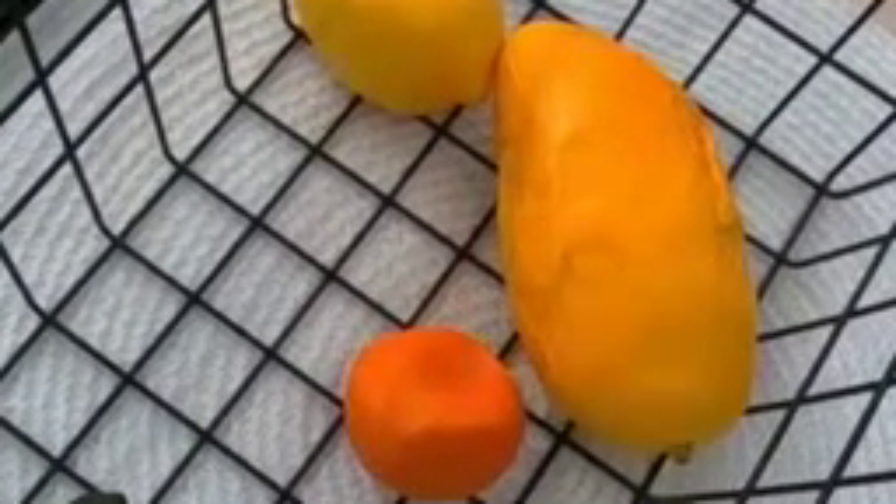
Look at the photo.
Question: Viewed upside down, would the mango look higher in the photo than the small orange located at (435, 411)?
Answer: no

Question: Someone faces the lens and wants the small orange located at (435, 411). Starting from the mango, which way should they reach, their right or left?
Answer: right

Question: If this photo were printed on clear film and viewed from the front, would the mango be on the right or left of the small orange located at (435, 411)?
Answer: right

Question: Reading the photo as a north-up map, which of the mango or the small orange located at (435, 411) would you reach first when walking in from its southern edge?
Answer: the small orange

